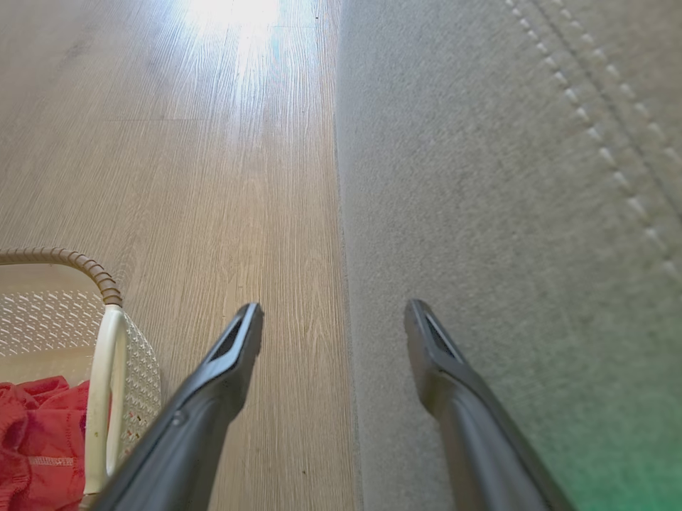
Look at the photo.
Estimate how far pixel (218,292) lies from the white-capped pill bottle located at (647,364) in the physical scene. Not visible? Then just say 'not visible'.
not visible
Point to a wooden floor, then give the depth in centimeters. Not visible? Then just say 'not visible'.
(216,178), 49.2 centimetres
